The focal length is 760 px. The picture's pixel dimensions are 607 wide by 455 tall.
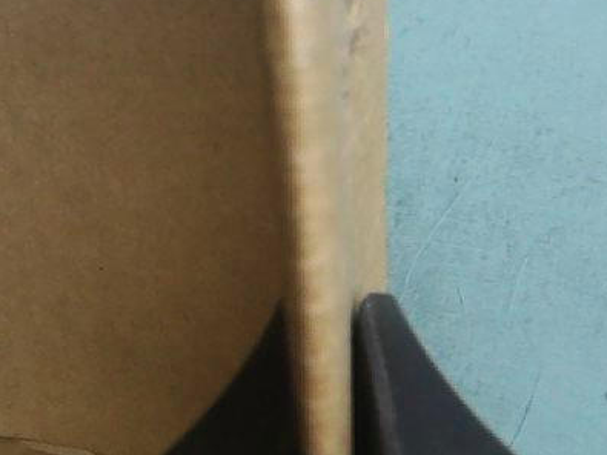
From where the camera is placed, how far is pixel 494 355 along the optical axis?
0.350 metres

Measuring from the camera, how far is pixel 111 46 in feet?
0.544

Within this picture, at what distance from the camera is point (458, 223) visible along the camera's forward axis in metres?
0.358

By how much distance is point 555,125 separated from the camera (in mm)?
366

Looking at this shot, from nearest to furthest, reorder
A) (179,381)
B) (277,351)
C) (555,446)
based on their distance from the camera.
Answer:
1. (277,351)
2. (179,381)
3. (555,446)

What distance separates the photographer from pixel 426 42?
1.217ft

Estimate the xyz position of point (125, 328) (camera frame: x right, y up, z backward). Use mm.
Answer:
(-43, -24, -189)

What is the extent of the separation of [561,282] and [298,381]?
0.946 ft

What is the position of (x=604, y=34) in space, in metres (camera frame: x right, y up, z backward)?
(0.152, 0.097, -0.373)

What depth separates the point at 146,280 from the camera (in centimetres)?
18.3

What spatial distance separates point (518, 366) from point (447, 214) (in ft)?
0.246

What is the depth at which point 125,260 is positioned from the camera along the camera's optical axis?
0.183 metres

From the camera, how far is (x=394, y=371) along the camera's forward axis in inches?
3.77

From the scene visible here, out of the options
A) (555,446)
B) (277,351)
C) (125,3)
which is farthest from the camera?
(555,446)

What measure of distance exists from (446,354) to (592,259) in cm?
8.3

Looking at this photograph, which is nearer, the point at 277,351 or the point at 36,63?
the point at 277,351

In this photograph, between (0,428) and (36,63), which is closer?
(36,63)

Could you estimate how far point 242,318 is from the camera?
0.181m

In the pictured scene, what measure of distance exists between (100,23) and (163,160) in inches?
1.30

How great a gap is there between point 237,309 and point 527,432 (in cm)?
21.3

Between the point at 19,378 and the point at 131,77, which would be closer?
the point at 131,77

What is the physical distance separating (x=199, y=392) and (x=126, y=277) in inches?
1.30

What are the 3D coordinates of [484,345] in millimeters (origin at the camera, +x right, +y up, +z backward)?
(82, -53, -350)
